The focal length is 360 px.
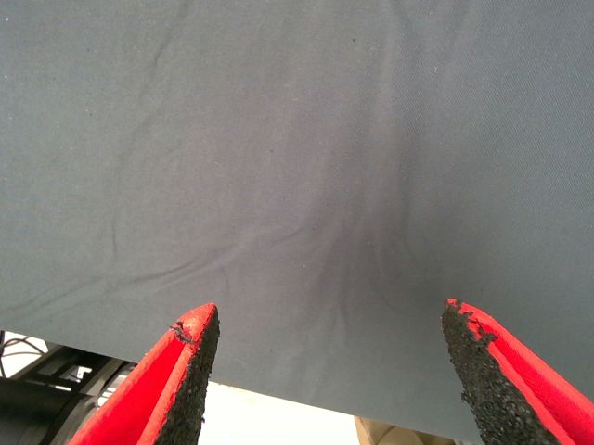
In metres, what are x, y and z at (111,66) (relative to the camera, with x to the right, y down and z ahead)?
(-0.115, -0.091, 0.212)

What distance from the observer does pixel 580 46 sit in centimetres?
21.5

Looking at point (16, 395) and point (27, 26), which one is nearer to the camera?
point (27, 26)

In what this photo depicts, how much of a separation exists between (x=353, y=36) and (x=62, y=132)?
0.190m

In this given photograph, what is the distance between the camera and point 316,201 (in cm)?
24.1

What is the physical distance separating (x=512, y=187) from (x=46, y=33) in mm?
306

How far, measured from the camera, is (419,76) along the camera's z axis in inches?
8.58

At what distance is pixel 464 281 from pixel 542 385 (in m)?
0.210

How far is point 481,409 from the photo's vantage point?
7.7 cm

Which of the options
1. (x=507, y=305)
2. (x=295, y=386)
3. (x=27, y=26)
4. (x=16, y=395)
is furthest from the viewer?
(x=16, y=395)

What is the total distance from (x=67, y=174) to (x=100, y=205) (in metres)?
0.028

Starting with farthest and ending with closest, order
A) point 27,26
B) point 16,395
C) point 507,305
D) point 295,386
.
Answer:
1. point 16,395
2. point 295,386
3. point 507,305
4. point 27,26

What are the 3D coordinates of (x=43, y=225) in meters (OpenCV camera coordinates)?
(-0.178, 0.006, 0.242)

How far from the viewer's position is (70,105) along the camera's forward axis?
218mm

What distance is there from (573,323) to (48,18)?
410mm

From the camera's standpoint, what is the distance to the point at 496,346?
0.074m

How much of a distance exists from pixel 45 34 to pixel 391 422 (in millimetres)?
371

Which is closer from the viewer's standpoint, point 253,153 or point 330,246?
point 253,153

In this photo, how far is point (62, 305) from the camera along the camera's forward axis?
26.0 cm

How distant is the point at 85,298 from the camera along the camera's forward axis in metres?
0.259

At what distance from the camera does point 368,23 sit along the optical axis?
208 mm

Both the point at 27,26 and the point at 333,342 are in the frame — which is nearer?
the point at 27,26

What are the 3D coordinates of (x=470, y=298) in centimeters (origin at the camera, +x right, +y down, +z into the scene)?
(12.5, 6.0, 26.4)
